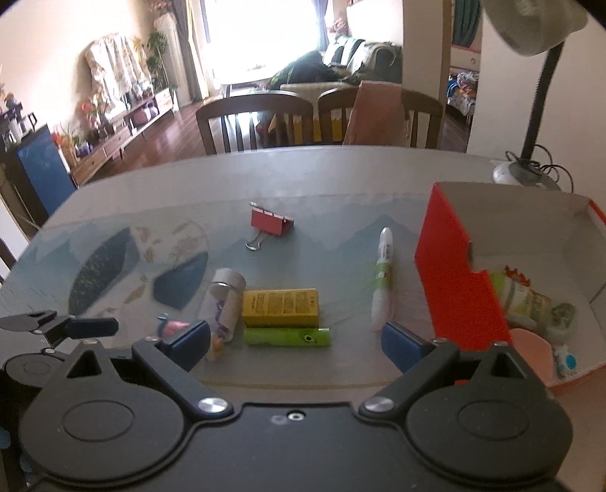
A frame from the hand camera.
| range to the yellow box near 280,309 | 24.8 centimetres |
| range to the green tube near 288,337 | 24.4 centimetres |
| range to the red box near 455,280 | 20.3 centimetres |
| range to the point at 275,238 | 35.8 centimetres |
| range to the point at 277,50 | 354.5 centimetres |
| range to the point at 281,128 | 174.3 centimetres |
